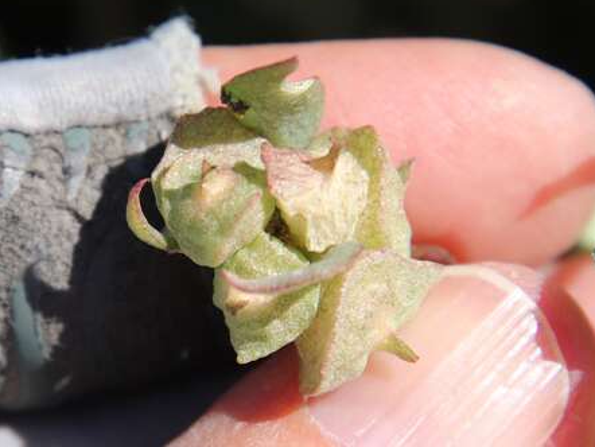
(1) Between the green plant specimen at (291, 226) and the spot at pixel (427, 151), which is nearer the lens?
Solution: the green plant specimen at (291, 226)
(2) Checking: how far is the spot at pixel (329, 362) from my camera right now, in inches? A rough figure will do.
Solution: roughly 5 in
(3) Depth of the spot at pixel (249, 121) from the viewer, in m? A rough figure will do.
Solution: roughly 0.14 m
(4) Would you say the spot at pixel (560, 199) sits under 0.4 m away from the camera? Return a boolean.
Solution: true
